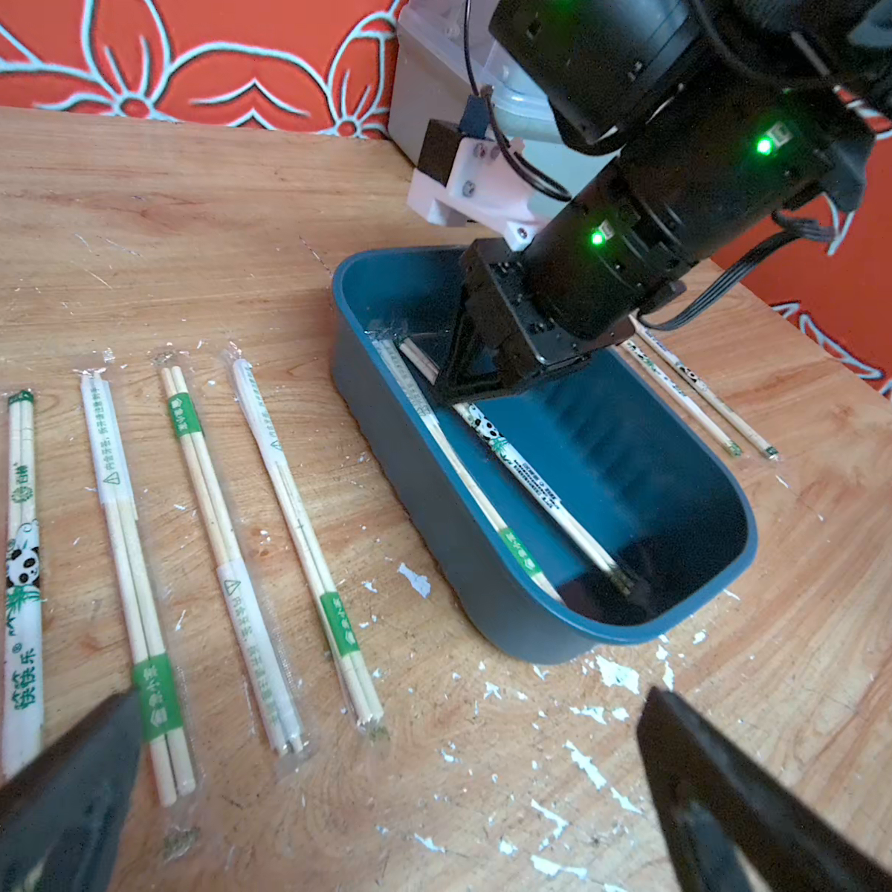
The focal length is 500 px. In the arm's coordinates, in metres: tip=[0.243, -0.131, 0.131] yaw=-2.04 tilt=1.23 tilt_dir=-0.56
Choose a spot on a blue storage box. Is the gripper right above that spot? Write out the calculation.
Blue storage box: pixel (638, 475)
Where the gripper would land: (297, 816)
Error right in the image ≈ 0.184 m
Error up in the image ≈ 0.163 m
Image right, in the arm's axes = (cos(yaw), sin(yaw)) = (cos(-2.04), sin(-2.04)) = (-0.452, -0.892)
Image up, in the arm's axes = (-sin(yaw), cos(yaw)) = (0.892, -0.452)
Move = error right × image right + error up × image up = 0.184 × (-0.452, -0.892) + 0.163 × (0.892, -0.452) = (0.062, -0.238) m
New position = tip + move = (0.243, -0.131) + (0.062, -0.238) = (0.305, -0.369) m
Distance to move = √(0.062² + (-0.238)²) = 0.246 m
Lined up (within 0.02 m)? 0.246 ≥ 0.02, so no
